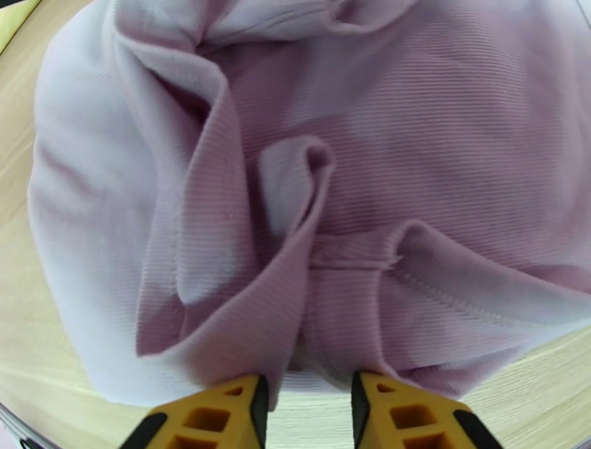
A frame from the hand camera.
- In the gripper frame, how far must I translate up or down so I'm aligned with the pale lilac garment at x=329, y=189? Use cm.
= up by 5.0
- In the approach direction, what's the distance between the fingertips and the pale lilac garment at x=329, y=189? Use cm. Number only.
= 4.2
